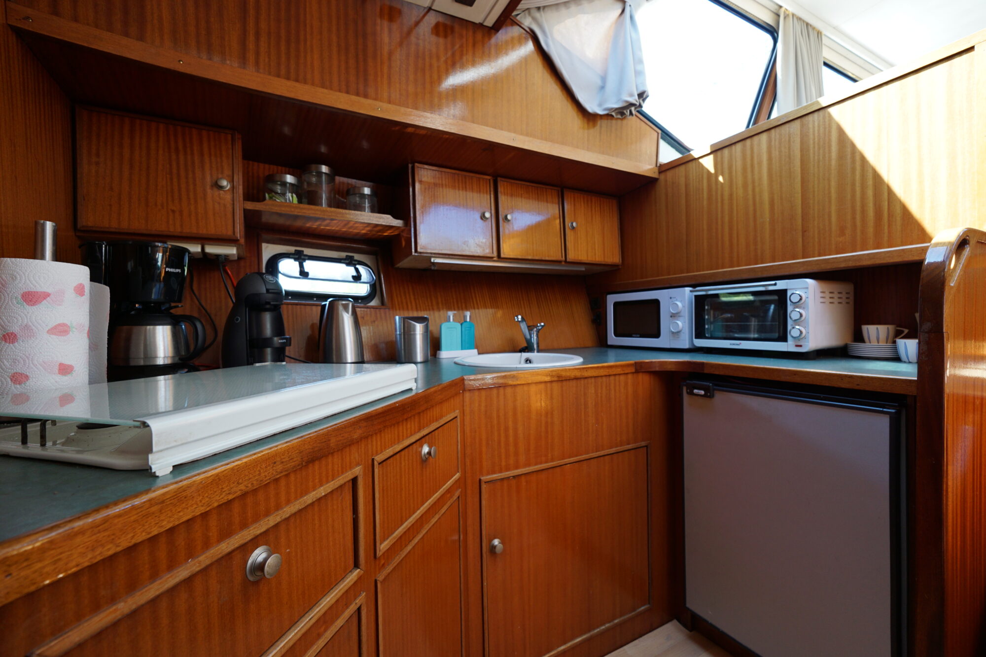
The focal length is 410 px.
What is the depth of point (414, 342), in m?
1.484
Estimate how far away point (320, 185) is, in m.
1.505
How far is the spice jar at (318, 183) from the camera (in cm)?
156.4
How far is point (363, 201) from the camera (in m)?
1.583
